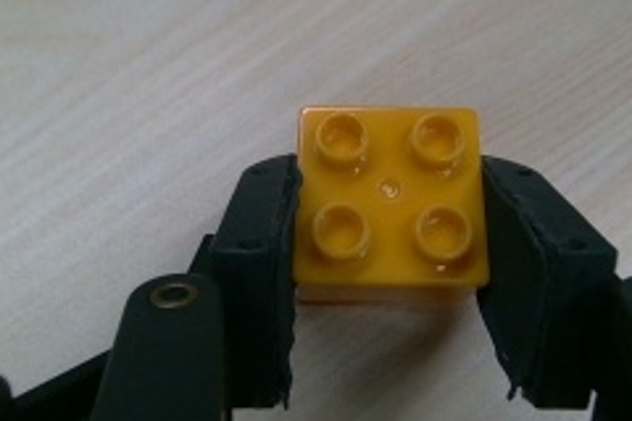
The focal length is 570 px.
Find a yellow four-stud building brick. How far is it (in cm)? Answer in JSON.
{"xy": [388, 201], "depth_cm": 9.1}
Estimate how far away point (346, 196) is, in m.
0.092
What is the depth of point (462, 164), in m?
0.094
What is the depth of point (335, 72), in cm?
13.7
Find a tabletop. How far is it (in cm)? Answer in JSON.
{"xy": [43, 30], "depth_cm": 14.0}
